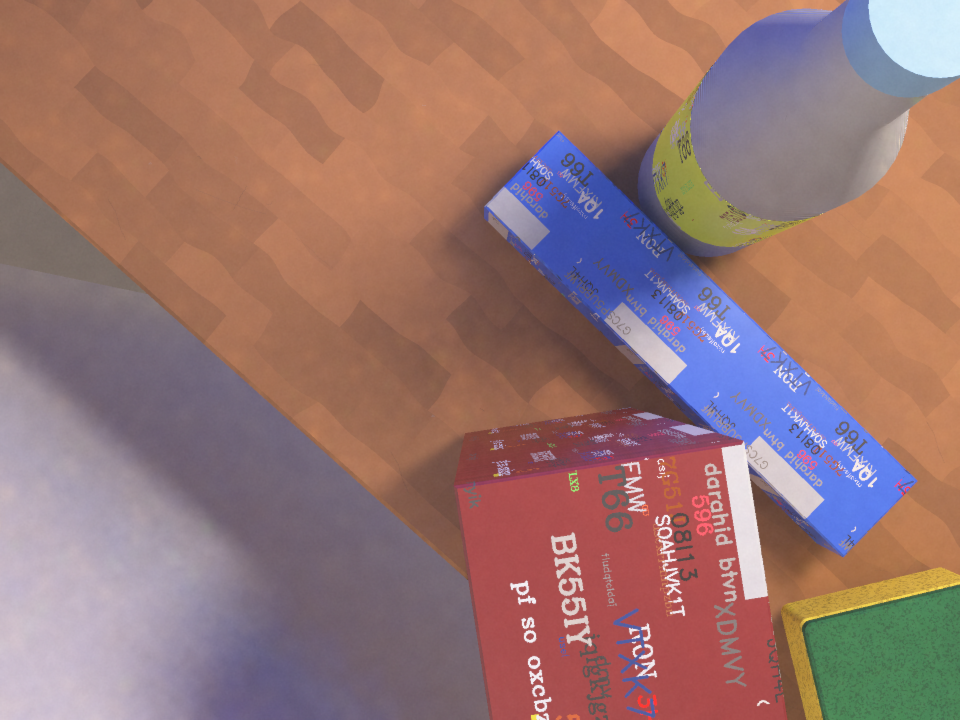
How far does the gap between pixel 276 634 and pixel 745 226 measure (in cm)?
29.3

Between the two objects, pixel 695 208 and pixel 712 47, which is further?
pixel 712 47

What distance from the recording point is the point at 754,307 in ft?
1.506

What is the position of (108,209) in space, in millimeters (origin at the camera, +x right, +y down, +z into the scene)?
(-157, -64, 459)

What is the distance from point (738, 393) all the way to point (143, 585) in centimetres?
25.1

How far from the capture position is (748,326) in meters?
0.424

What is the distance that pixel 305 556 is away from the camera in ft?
2.176

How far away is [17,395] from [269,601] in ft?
0.516

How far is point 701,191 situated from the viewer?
35.7 cm

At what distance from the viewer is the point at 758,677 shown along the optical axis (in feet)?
0.854

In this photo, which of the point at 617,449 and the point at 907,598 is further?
the point at 907,598

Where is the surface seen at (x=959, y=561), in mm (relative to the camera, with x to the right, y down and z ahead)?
(202, 85, 459)

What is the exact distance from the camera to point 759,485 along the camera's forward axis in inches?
17.80

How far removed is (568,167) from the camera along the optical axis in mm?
424

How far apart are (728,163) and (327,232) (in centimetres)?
19.7

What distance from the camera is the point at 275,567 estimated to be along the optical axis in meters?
0.599

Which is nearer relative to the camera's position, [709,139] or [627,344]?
[709,139]
